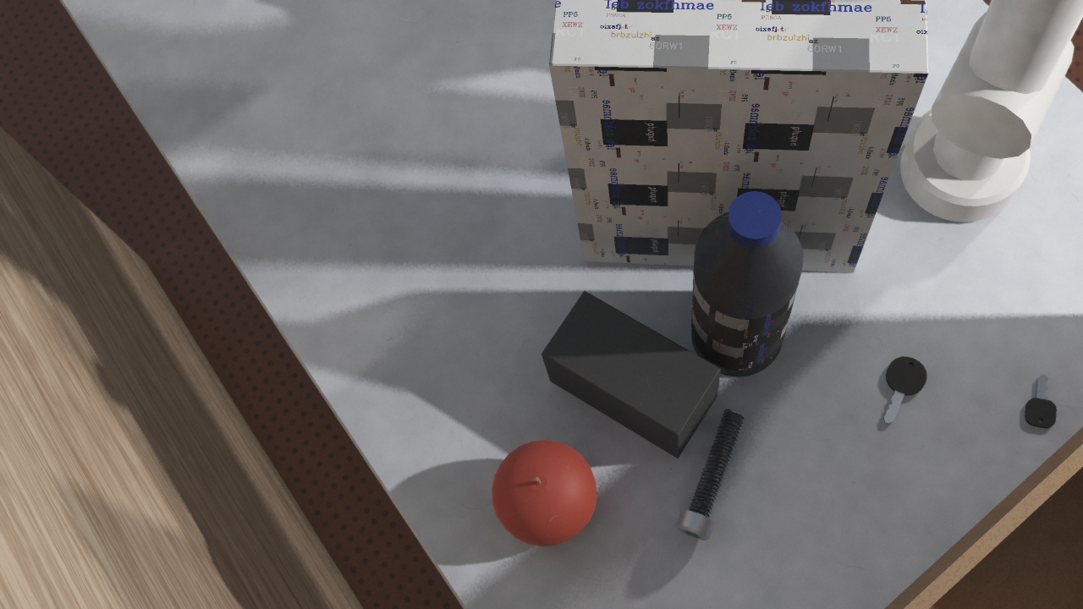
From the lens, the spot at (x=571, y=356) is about 79.6 cm away.
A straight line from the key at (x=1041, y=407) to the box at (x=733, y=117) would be 32.9 cm long.
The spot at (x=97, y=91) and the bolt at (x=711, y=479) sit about 132.4 cm from each other.
